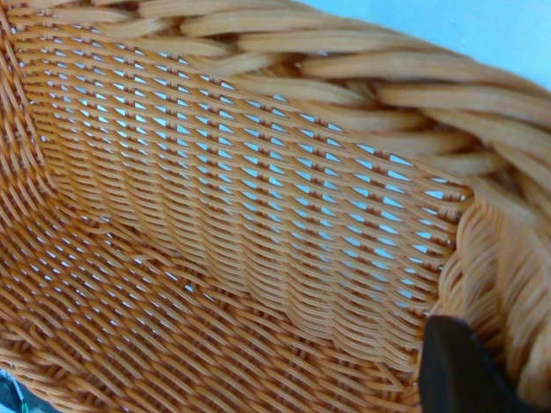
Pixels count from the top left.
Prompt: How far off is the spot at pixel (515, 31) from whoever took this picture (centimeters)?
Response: 28.3 centimeters, roughly.

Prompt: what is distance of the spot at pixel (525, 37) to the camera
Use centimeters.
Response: Looks like 28.2 centimeters.

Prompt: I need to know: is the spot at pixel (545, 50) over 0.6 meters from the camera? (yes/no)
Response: no

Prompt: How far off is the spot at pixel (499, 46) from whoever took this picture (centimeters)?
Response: The camera is 29.0 centimeters from the spot at pixel (499, 46).

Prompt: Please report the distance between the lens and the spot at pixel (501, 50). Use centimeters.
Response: Estimated at 29.0 centimeters.

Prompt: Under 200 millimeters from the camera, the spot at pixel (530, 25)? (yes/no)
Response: no

